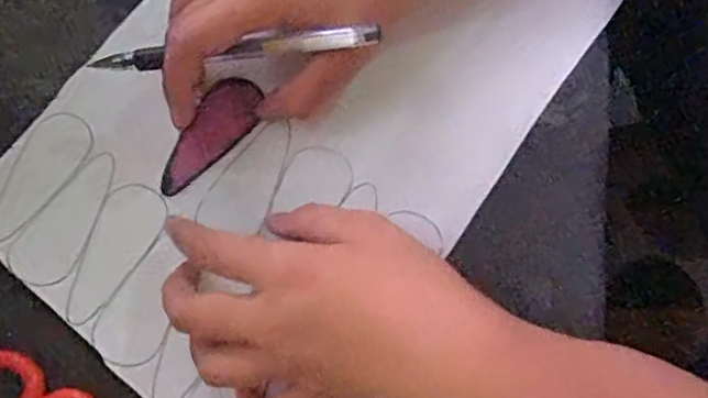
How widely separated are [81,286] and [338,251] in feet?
0.435

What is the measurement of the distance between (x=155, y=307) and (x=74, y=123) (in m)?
0.106

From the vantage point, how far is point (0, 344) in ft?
1.030

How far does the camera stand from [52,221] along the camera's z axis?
13.23 inches

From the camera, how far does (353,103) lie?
34.7cm

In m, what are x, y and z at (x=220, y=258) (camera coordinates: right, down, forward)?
(-0.057, 0.026, 0.291)

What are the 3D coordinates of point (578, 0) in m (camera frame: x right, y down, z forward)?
(0.119, -0.105, 0.360)

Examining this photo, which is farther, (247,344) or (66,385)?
(66,385)

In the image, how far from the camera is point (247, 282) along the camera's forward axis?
0.282 m

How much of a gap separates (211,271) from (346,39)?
0.116 metres

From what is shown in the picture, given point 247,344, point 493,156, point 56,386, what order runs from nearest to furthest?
point 247,344, point 56,386, point 493,156

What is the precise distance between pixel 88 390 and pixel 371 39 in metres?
0.202

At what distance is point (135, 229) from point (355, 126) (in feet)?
0.392

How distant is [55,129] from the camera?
347mm

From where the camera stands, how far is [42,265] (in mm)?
327

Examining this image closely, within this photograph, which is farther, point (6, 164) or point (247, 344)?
point (6, 164)

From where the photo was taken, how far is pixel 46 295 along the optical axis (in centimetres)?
32.1

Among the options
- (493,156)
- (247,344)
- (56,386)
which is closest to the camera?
(247,344)

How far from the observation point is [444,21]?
1.162ft

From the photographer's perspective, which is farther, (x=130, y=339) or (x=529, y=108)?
(x=529, y=108)

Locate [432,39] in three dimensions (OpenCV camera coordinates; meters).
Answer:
(0.041, -0.083, 0.354)

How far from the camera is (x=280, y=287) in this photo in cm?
27.9

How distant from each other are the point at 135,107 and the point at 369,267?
156 mm
